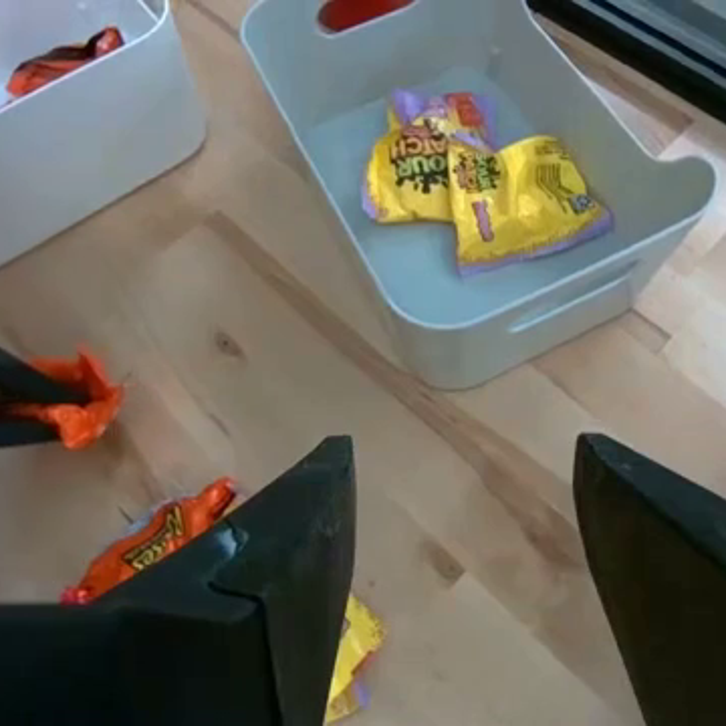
- So if I just push forward from here, do I pass within 37 mm of the pale grey bin at 478,321? True or false?
= true
- Camera view: the orange foil packet at 81,422 left or right of the gripper?
= left
- How far ahead of your fingertips is the pale grey bin at 478,321, counting only the way the gripper faces? In millimeters, please. Digits only.
= 122
